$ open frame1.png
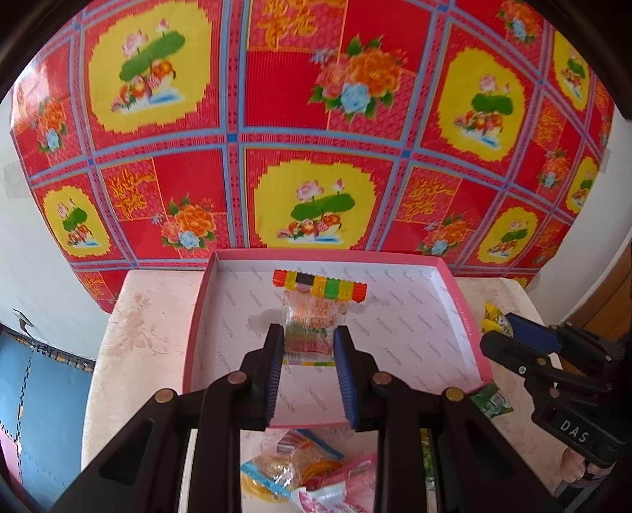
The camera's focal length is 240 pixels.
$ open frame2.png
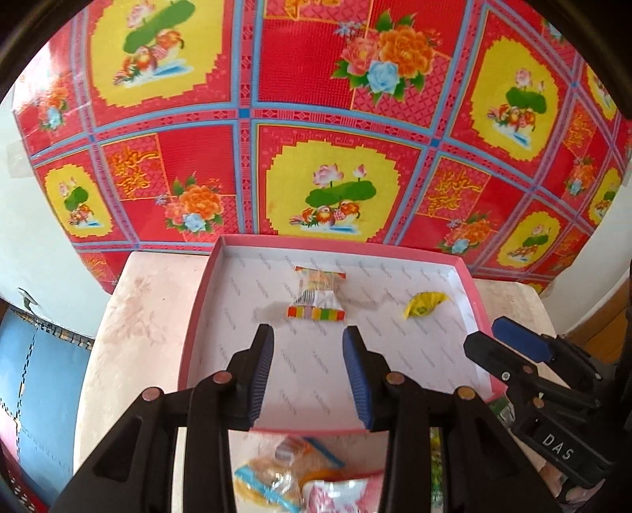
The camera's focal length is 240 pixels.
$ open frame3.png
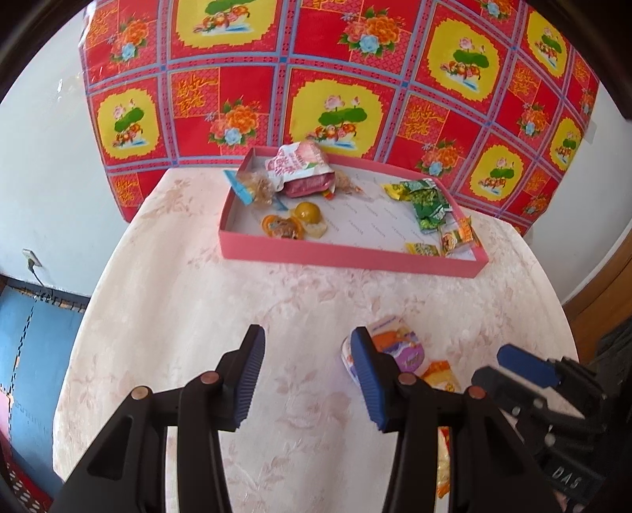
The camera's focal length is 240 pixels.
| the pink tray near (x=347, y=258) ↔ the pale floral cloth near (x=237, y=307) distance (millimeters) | 98 |
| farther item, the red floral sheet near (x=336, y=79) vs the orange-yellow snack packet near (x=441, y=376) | red floral sheet |
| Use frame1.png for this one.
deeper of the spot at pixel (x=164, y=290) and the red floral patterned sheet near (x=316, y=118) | spot at pixel (x=164, y=290) |
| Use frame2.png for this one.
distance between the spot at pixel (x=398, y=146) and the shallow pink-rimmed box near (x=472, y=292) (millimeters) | 180 |
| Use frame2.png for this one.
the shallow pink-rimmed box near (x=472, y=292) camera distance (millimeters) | 225 |
